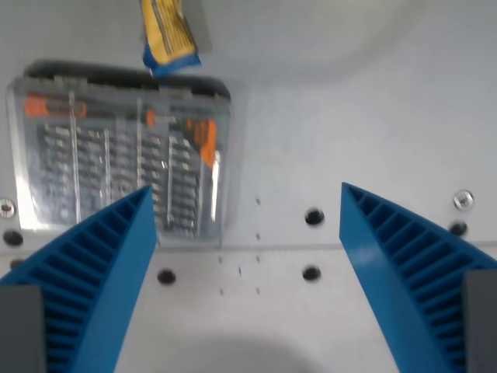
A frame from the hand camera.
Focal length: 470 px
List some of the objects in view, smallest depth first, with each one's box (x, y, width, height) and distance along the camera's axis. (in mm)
- yellow blue snack packet: [141, 0, 59, 76]; 339 mm
- clear plastic toolbox: [8, 77, 222, 166]; 377 mm

